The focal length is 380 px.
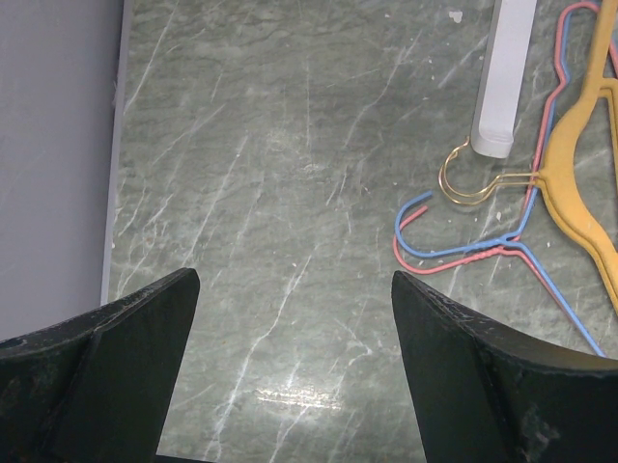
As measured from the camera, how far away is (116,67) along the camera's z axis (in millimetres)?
391

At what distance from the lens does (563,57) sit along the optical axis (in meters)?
0.333

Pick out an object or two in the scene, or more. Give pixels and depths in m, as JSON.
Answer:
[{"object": "shiny gold metal hook", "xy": [465, 201], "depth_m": 0.340}]

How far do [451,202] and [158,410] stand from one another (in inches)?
11.71

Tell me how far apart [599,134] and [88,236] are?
492 mm

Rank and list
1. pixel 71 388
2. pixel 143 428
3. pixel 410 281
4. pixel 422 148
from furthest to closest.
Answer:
1. pixel 422 148
2. pixel 410 281
3. pixel 143 428
4. pixel 71 388

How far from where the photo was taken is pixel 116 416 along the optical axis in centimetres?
9.0

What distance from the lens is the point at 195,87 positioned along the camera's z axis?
374 millimetres

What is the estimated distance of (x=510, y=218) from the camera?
0.335 metres

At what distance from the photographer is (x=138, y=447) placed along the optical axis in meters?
0.103

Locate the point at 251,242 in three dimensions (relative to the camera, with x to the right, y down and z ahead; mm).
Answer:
(-54, 8, 360)

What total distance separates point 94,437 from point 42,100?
0.343 meters

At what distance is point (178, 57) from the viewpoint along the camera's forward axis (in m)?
0.378

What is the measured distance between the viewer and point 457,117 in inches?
13.55

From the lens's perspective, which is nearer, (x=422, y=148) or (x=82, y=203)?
(x=422, y=148)

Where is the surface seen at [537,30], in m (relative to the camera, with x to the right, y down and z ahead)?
(0.208, -0.185, 0.339)

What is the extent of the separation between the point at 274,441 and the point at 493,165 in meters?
0.324

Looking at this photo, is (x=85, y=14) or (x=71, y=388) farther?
(x=85, y=14)
